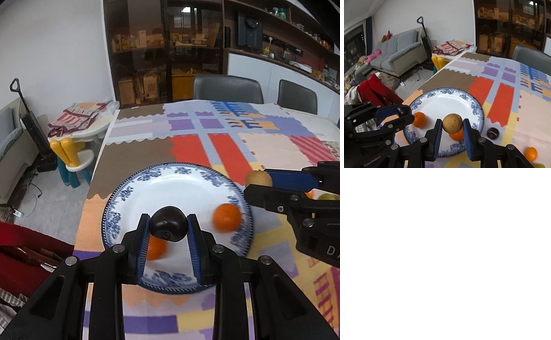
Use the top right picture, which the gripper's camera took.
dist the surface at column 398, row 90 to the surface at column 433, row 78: 149 cm
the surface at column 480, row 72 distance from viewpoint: 41 cm
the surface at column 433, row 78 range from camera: 41 cm
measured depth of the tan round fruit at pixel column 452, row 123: 10 cm
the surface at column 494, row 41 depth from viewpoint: 108 cm
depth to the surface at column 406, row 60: 173 cm
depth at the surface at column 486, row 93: 30 cm
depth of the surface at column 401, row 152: 6 cm
